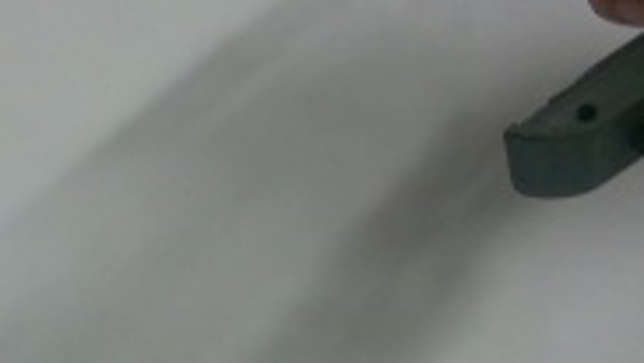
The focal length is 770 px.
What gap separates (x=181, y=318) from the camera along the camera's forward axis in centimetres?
21.3

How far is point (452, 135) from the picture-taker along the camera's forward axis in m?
0.28

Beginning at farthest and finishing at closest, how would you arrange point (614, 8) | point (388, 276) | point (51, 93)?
point (51, 93) → point (388, 276) → point (614, 8)

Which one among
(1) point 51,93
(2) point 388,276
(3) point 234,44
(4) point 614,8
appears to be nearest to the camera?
(4) point 614,8

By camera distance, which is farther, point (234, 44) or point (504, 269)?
point (234, 44)

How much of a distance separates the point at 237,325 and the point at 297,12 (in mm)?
141

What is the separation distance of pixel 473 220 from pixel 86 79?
0.14 metres

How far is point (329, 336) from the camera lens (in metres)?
0.22

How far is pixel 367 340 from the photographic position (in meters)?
0.22

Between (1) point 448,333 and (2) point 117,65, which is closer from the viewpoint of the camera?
(1) point 448,333

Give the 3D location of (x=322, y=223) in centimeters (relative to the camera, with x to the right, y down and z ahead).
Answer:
(-0.1, 1.4, 24.3)

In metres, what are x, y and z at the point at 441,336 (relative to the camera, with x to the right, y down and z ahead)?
(0.034, 0.045, 0.223)

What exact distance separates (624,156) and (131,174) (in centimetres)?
15.6

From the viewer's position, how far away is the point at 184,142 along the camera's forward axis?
25.5 centimetres

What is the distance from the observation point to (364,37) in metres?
0.30

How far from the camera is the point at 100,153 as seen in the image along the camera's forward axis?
0.25 m

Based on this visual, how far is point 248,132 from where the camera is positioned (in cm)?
26.2

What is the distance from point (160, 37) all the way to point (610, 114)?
7.74 inches

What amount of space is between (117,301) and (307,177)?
0.08 metres

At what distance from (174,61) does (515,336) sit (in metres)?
0.15

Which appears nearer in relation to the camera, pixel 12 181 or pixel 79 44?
pixel 12 181

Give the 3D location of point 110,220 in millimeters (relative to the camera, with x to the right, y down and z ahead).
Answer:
(-66, 12, 231)

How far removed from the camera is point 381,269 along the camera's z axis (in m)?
0.23
